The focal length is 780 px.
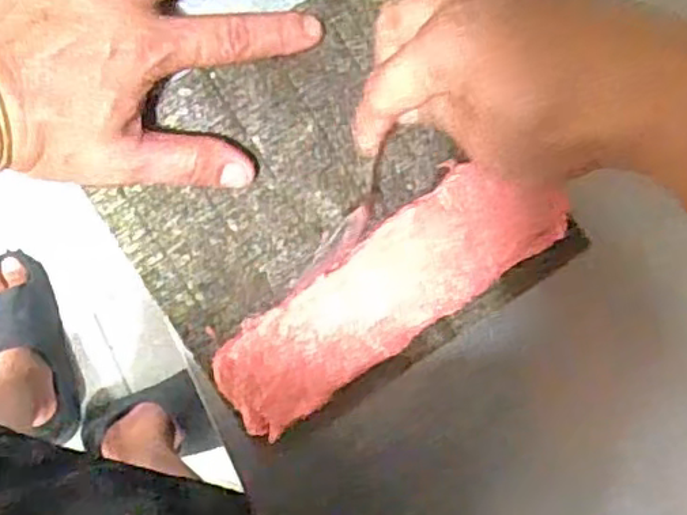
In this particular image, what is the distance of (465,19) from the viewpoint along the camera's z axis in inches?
11.54

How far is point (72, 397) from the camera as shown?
113.0 centimetres

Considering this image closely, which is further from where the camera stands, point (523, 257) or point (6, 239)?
point (6, 239)

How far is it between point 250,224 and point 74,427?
84.3cm

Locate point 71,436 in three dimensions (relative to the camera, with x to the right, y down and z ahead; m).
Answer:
(-0.388, 0.256, 1.101)

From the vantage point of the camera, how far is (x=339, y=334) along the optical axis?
0.387 m

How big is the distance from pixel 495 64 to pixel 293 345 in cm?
16.9

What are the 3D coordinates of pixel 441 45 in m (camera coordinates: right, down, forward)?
(0.038, -0.082, 0.300)

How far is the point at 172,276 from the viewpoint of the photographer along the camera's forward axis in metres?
0.379

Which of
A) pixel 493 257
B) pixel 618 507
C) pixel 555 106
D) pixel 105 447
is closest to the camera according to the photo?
pixel 555 106

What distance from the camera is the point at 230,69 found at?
374 mm

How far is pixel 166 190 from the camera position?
37.8 centimetres

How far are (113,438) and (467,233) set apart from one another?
2.826 ft

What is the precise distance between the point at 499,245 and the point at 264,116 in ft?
0.442

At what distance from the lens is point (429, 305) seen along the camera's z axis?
393 millimetres

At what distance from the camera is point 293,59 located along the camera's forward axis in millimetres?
384

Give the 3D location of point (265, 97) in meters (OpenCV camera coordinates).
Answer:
(-0.038, -0.079, 0.379)

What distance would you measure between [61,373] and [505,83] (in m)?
0.991

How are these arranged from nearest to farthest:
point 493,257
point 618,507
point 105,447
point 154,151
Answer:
point 154,151 < point 493,257 < point 618,507 < point 105,447

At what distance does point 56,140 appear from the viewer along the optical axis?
33.3cm

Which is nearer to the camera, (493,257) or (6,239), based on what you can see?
(493,257)

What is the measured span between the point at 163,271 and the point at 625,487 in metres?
0.290

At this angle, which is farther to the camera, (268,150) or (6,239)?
(6,239)
